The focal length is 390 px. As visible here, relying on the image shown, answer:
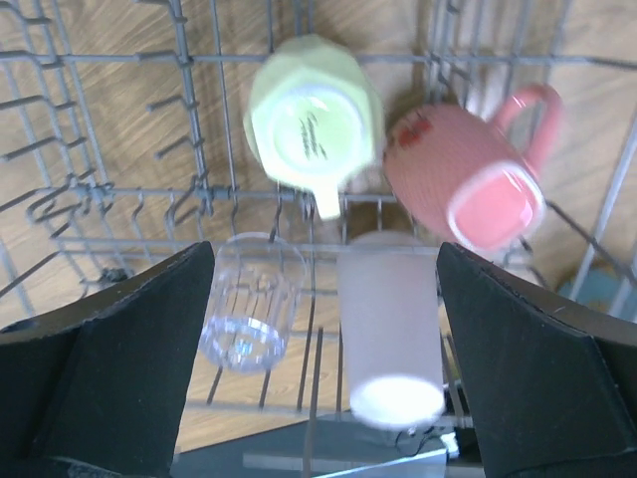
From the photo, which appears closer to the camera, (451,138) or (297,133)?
(297,133)

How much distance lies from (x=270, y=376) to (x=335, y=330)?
9.7 cm

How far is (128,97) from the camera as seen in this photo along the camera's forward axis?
0.333 meters

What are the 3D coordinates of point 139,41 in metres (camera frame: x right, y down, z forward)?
(-0.150, -0.164, 0.316)

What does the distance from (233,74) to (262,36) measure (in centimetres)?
3.8

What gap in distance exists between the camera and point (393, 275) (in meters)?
0.297

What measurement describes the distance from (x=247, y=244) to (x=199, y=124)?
0.366 ft

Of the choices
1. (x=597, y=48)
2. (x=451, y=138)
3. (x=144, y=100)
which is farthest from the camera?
(x=144, y=100)

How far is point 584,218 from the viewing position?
34.6cm

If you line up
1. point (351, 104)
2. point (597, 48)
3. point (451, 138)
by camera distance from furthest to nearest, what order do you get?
point (597, 48), point (451, 138), point (351, 104)

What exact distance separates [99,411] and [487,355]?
0.307ft

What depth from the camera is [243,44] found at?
12.11 inches

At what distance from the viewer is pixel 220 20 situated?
0.304 meters

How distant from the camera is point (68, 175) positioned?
36.5 centimetres

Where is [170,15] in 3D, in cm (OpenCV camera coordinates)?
(-12.2, -18.1, 30.9)

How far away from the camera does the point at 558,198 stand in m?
0.343

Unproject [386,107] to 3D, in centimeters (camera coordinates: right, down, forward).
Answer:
(5.2, -10.9, 31.4)

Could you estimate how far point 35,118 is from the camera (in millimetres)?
349

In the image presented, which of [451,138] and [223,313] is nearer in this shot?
[451,138]

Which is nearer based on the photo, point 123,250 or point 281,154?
point 281,154

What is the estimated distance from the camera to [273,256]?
1.197ft

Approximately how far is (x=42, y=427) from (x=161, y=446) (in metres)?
0.047

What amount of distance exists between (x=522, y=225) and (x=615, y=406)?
0.604ft
